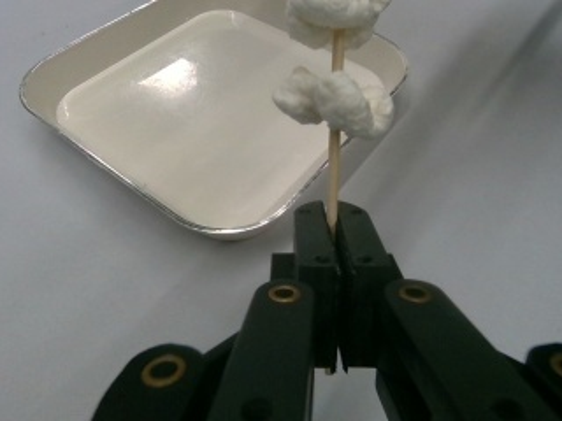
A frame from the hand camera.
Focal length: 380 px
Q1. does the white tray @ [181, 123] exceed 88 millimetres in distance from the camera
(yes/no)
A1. Yes

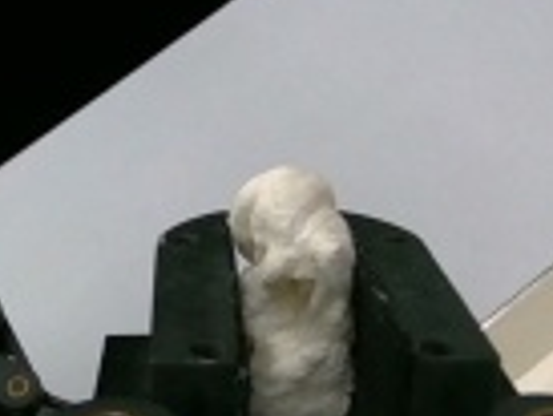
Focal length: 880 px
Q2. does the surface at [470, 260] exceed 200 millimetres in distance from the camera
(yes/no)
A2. Yes

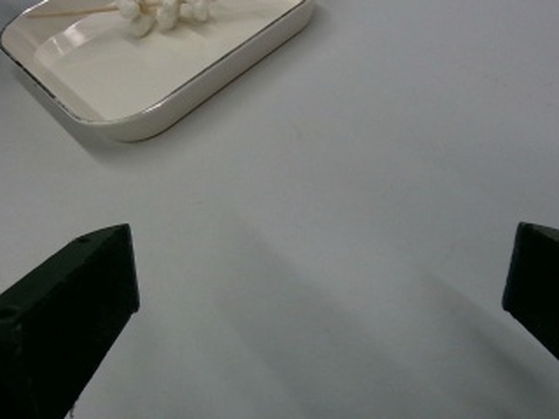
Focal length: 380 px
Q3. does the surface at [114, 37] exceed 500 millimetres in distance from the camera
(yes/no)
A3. No

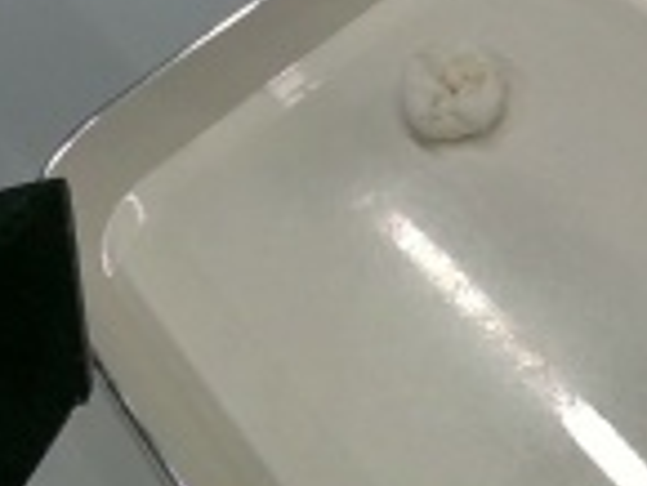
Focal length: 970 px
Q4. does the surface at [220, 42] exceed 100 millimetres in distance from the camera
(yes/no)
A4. Yes

